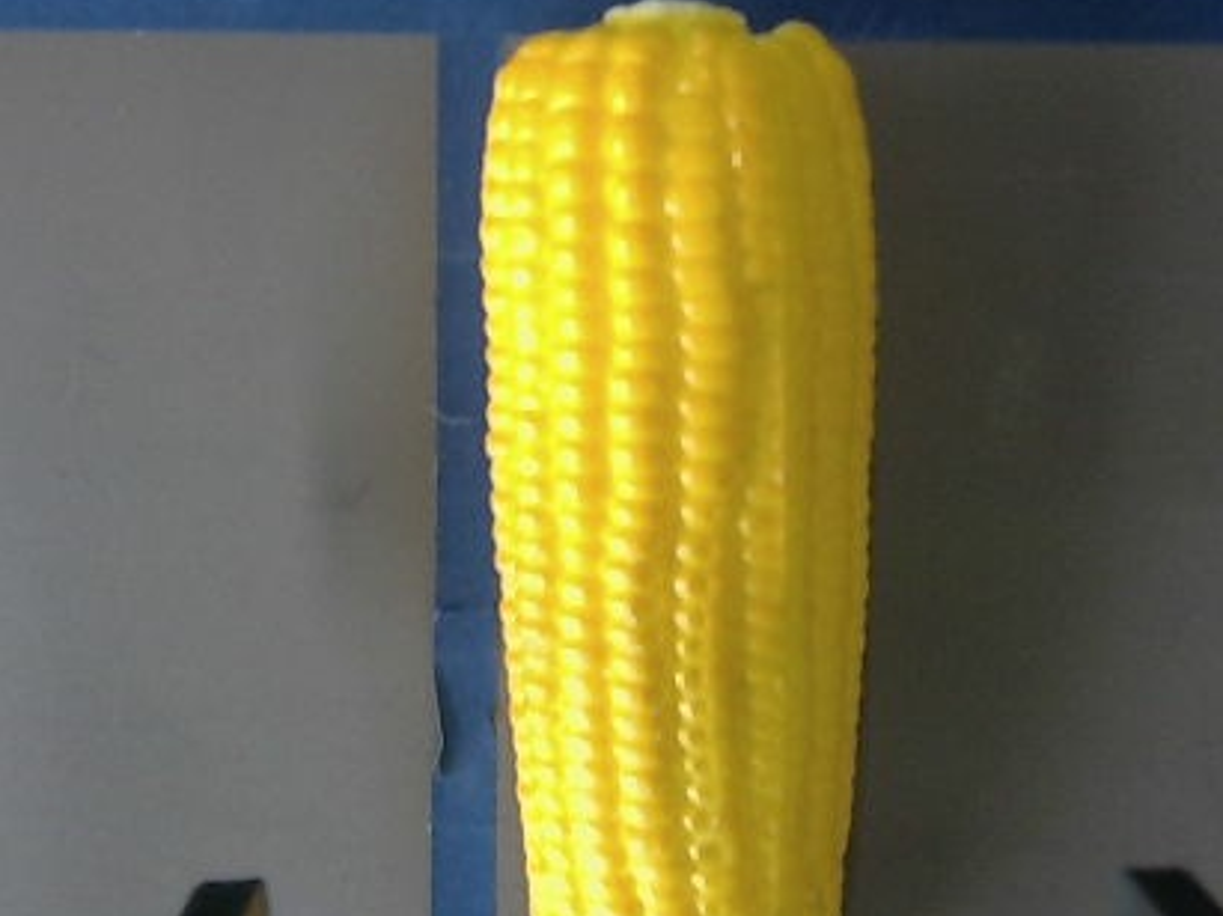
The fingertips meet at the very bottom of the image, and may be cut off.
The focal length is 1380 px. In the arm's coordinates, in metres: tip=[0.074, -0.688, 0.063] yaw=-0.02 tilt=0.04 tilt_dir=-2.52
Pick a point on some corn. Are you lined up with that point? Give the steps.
Corn: at (673, 227)
Spot straight below the gripper: (674, 848)
Offset right in the image: about -0.001 m
Offset up in the image: about 0.079 m
Image right, in the arm's axes = (cos(yaw), sin(yaw)) = (cos(-0.02), sin(-0.02)) = (1.000, -0.020)
Image up, in the arm's axes = (-sin(yaw), cos(yaw)) = (0.020, 1.000)
Move = offset right * image right + offset up * image up = -0.001 * (1.000, -0.020) + 0.079 * (0.020, 1.000) = (0.001, 0.079) m
Goal = tip + move = (0.074, -0.688) + (0.001, 0.079) = (0.075, -0.609) m
Distance to move = sqrt(0.001^2 + 0.079^2) = 0.079 m
Lined up (within 0.02 m)? 0.079 >= 0.02, so no
